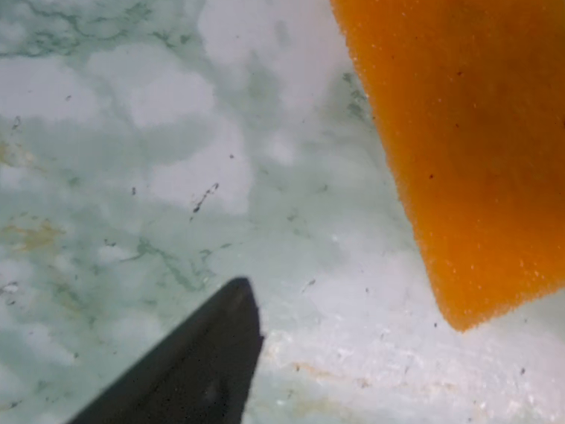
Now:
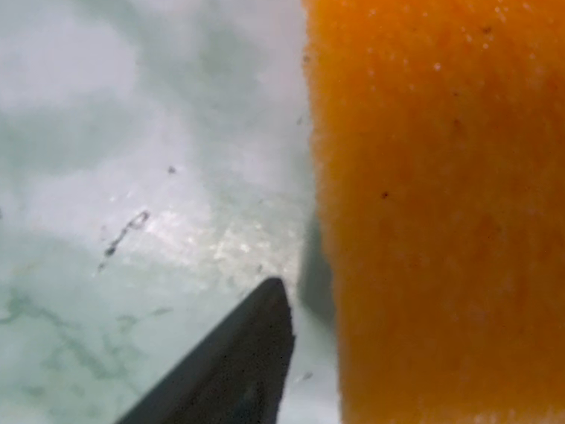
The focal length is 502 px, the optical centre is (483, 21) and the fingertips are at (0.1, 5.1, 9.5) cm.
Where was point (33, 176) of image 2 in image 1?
[154, 166]
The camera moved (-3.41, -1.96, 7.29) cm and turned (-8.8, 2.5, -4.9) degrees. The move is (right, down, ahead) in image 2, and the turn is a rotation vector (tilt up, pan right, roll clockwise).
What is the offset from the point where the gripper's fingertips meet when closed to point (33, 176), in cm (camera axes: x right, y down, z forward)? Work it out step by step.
Match in image 1: (154, 166)
Lens distortion: small
Without the rotation = (154, 166) rotated by (8.8, -2.5, 4.9) degrees = (124, 59)
Disparity in y = 59 − 176 = -117 px
Pixels from centre = 59 − 21 = 38 px
Depth = (focal length × move down − pixels from centre × move ahead) / disparity = (502 × (-1.96) − 38 × 7.29) / (-117) = (-983.92 − 277.02) / (-117) = -1260.94 / (-117) = 10.8 cm
Right of the camera ≈ -9.8 cm
Down from the camera ≈ 3.1 cm
From the fingertips = (right, down, depth) − fingertips = (-9.8, 3.1, 10.8) − (0.1, 5.1, 9.5) = (-9.9, -2.0, 1.3) cm
Is that point where the fingertips would close? no
